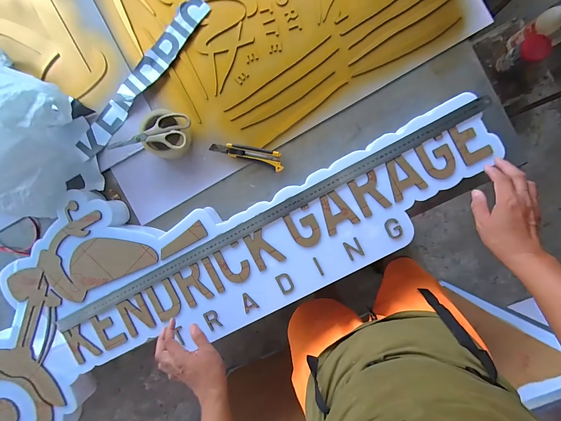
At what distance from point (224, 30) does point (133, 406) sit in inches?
71.39

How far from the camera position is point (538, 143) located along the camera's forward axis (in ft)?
4.203

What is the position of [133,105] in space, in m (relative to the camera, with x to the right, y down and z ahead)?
(-0.351, -0.251, 0.631)

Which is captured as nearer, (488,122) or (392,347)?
(392,347)

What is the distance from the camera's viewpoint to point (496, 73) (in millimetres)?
1139

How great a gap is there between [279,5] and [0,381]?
42.08 inches

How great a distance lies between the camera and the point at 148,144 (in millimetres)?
585

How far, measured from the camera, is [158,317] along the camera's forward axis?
58.3 cm

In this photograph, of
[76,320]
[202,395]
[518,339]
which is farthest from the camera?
[518,339]

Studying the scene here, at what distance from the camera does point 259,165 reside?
0.609 meters

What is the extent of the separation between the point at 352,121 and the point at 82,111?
2.095 feet

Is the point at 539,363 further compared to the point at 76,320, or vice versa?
the point at 539,363

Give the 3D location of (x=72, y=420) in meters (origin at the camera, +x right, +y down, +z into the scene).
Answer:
(-0.495, 0.499, 0.629)

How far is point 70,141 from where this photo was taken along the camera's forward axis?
62.6 centimetres

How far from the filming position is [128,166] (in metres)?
0.642

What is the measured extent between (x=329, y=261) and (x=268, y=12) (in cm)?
57.7

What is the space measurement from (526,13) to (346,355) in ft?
5.607

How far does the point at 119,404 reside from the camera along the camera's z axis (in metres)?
1.403

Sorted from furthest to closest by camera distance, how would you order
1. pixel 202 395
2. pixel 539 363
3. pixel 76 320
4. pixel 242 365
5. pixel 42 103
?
pixel 242 365, pixel 539 363, pixel 76 320, pixel 42 103, pixel 202 395

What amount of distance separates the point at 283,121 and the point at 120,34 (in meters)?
0.456

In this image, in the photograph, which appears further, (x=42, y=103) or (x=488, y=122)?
(x=488, y=122)

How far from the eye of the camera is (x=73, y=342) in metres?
0.588

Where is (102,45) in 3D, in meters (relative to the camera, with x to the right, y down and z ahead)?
(-0.436, -0.402, 0.647)
